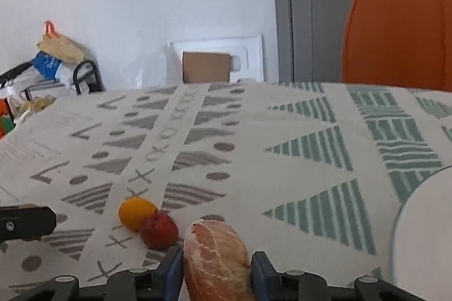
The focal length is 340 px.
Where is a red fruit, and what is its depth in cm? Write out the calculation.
Position in the image: (158, 231)
Endpoints: (144, 242), (174, 222)
Span in pixels = √((174 − 144)² + (242 − 222)²) = 36 px
Real span ≈ 2.4 cm
Distance from the camera = focal length × real span ÷ span in pixels = 340 × 2.4 ÷ 36 = 22.7 cm
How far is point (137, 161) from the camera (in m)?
0.30
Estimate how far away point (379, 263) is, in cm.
18.2
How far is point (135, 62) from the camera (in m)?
1.54
